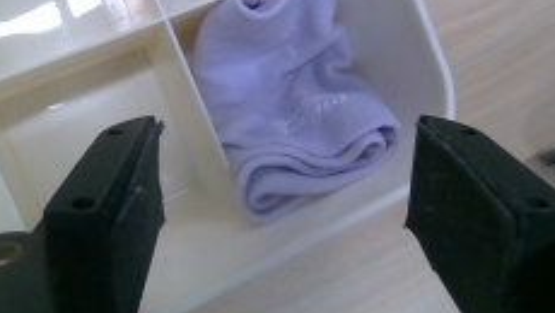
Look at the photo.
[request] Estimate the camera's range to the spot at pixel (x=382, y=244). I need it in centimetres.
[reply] 23.0 cm
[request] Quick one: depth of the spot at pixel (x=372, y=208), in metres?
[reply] 0.138 m
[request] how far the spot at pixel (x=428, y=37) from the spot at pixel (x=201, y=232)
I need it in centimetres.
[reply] 8.7 cm
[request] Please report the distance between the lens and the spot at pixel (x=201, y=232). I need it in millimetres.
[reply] 163 mm
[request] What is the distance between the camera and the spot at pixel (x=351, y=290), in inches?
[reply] 8.9 in
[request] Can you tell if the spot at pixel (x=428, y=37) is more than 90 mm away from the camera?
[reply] Yep
